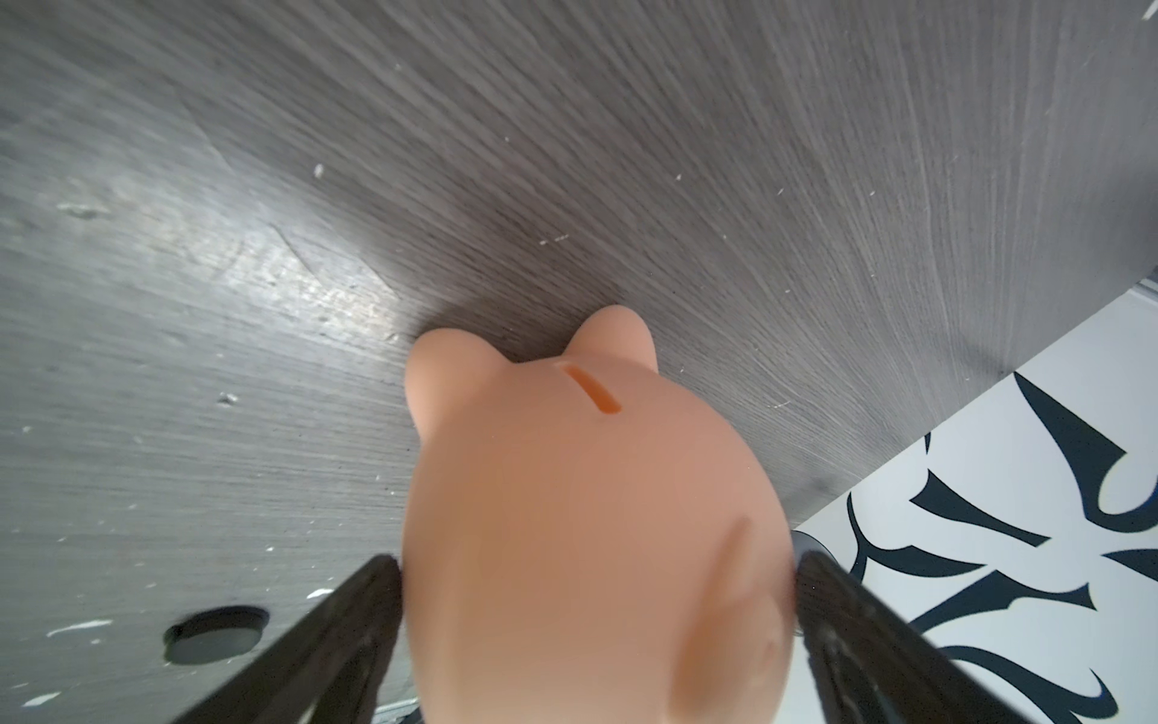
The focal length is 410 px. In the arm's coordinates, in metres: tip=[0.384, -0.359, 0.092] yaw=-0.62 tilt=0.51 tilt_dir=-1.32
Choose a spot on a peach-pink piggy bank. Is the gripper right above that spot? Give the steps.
Peach-pink piggy bank: at (597, 546)
Going straight down, the gripper lands at: (508, 357)
Error right in the picture ≈ 0.000 m
Error up in the picture ≈ 0.020 m, ignoring height (the point only appears below the landing spot because of the viewpoint)
Picture right, in the arm's axes = (cos(yaw), sin(yaw)) = (cos(-0.62), sin(-0.62)) = (0.814, -0.581)
Picture up, in the arm's axes = (-sin(yaw), cos(yaw)) = (0.581, 0.814)
Move = error right × picture right + error up × picture up = 0.000 × (0.814, -0.581) + 0.020 × (0.581, 0.814) = (0.012, 0.016) m
New position = tip + move = (0.384, -0.359) + (0.012, 0.016) = (0.396, -0.343) m
Distance to move = √(0.012² + 0.016²) = 0.02000 m
Lined up (within 0.02 m)? 0.02000 ≥ 0.02, so no
